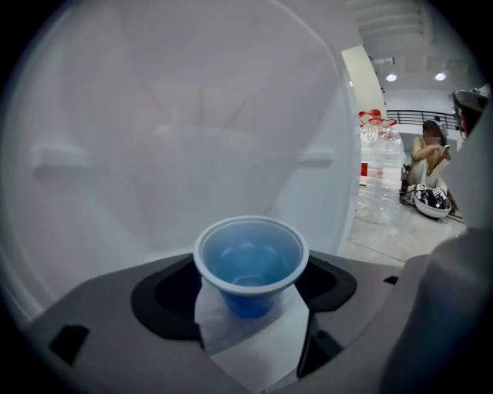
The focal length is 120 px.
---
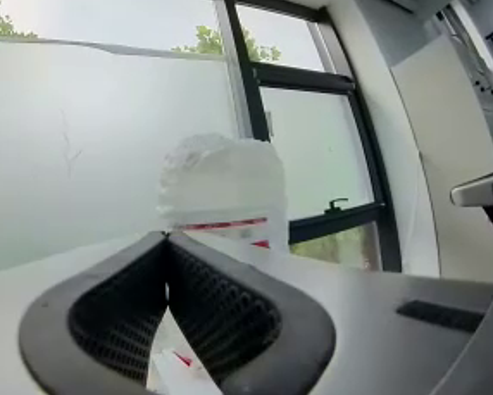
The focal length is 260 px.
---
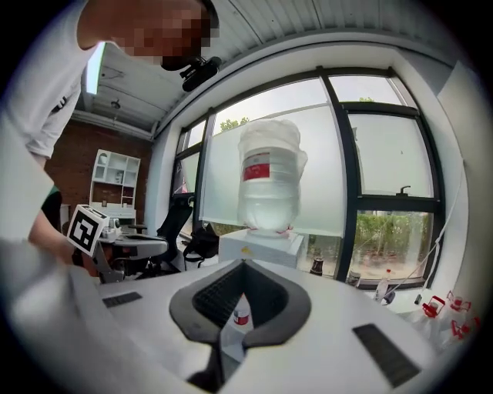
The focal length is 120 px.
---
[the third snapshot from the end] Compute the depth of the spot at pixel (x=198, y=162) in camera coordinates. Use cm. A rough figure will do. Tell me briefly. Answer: About 18 cm.
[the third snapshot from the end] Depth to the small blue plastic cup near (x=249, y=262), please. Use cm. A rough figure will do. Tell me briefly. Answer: Around 10 cm.
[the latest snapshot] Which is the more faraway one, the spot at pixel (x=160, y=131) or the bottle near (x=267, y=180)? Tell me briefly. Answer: The more distant is the spot at pixel (x=160, y=131).
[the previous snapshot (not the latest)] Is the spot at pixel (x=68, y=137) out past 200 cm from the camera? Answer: no
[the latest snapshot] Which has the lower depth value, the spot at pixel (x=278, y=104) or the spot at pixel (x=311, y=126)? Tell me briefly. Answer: the spot at pixel (x=311, y=126)
